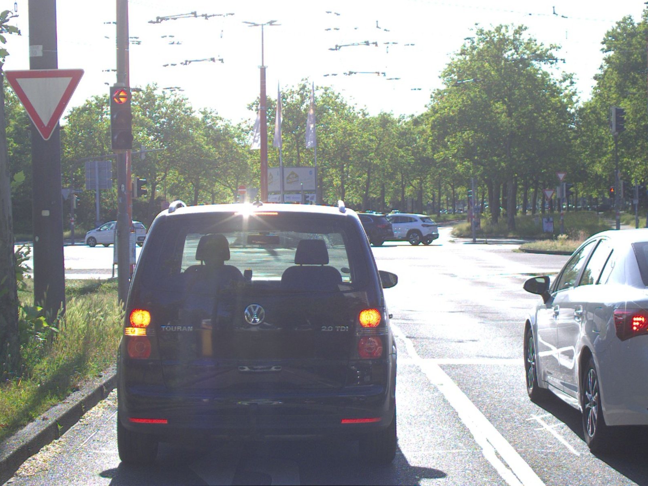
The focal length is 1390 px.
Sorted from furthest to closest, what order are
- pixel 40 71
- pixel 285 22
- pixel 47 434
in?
pixel 285 22 → pixel 40 71 → pixel 47 434

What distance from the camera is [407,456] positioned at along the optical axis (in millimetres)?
9101

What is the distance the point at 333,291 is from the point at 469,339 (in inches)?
408

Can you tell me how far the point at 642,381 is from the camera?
27.3ft

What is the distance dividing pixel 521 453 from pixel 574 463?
0.43 meters

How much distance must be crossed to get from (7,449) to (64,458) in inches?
24.8

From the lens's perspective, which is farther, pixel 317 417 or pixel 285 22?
pixel 285 22

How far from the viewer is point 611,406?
28.6ft

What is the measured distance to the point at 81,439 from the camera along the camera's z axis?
9653 millimetres

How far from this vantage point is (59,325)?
45.1 ft

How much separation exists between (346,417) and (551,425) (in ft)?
9.97

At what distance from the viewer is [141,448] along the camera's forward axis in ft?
27.4

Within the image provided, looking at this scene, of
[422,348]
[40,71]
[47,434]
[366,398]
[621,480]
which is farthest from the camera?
[422,348]

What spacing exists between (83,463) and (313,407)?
180 centimetres

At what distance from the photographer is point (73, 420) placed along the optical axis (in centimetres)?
988

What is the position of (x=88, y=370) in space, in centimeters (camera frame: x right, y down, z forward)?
(-207, 111, 1213)

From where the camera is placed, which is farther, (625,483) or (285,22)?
(285,22)

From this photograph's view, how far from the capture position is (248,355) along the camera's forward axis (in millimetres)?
7983

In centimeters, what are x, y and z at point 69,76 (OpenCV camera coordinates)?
(-267, -173, 1447)

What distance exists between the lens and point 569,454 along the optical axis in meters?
9.13

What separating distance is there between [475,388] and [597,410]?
11.7 feet

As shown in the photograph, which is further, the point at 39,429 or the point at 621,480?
the point at 39,429

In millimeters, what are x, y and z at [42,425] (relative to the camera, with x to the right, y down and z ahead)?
(-1938, 1248, 9533)
